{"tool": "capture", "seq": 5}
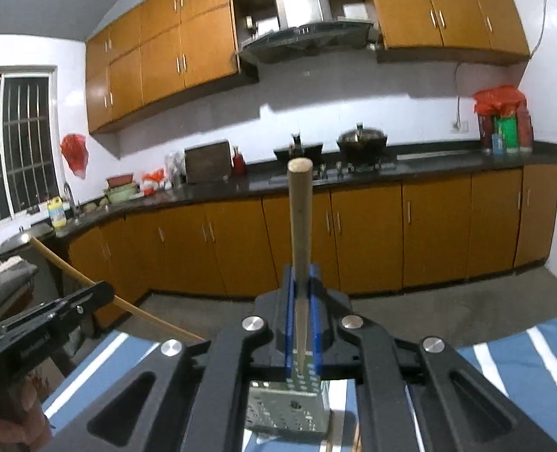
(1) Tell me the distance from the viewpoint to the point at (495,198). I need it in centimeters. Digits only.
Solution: 109
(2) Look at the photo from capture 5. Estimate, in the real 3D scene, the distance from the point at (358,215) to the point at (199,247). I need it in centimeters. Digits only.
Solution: 101
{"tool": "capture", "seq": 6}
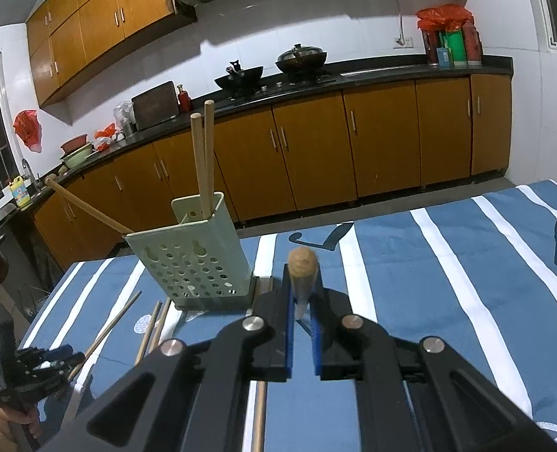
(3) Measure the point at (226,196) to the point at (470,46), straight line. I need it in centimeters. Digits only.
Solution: 198
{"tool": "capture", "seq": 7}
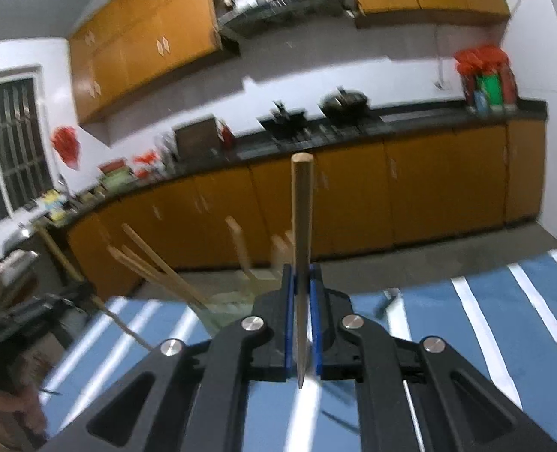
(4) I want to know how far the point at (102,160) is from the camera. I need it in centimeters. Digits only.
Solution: 217
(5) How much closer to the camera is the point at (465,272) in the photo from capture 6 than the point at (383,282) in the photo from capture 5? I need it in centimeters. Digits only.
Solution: 118
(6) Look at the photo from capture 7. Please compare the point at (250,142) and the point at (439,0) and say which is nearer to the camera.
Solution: point at (439,0)
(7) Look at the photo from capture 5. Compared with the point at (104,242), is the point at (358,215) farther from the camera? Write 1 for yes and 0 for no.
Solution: 0
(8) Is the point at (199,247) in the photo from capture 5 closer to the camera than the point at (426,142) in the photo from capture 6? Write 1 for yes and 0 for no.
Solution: 0
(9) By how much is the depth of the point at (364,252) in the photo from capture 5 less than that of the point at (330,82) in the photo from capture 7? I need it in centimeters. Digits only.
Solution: 23
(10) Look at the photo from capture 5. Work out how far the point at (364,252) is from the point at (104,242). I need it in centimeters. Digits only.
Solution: 172
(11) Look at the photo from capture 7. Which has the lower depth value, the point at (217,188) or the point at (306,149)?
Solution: point at (306,149)
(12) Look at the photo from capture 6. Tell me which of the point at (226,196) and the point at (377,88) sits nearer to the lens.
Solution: point at (377,88)
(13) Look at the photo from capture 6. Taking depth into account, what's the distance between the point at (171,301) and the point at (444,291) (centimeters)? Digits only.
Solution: 39
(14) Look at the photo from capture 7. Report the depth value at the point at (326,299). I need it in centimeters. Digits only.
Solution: 9
